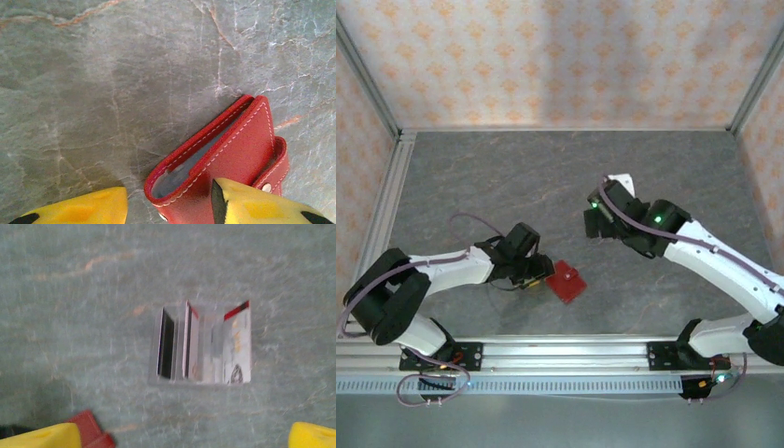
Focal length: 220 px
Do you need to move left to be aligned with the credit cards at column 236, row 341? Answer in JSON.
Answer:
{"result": false}
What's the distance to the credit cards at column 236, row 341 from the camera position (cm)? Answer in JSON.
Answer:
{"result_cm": 27.1}
